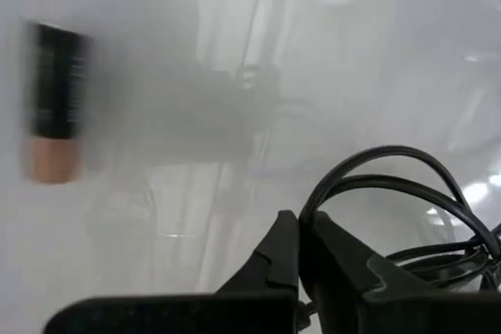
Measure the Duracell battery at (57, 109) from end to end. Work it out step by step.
Actual size ≈ 5.4 cm
Edges: (57, 183), (59, 29)
Size in the image = √((59 − 57)² + (183 − 29)²) = 154 px
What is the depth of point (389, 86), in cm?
15.5
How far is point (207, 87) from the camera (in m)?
0.13
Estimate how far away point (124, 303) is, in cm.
3.5
